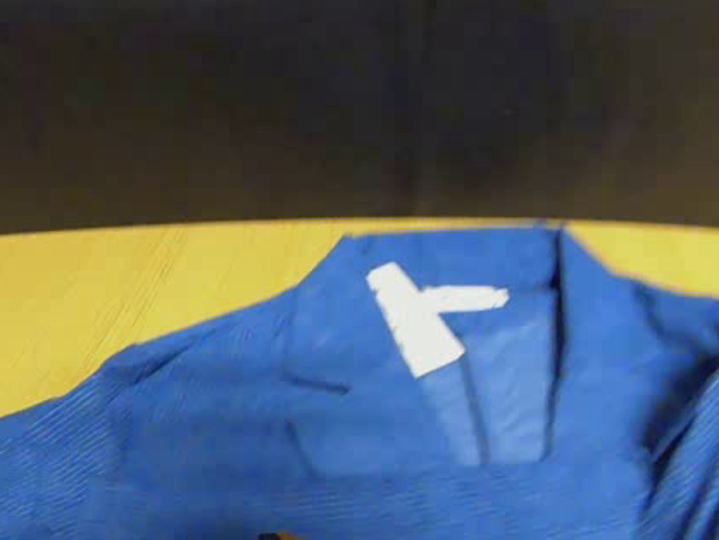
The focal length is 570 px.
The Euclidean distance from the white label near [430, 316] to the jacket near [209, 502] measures 17 cm.
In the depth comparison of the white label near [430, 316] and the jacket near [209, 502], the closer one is the jacket.
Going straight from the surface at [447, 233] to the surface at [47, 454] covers 30 cm.
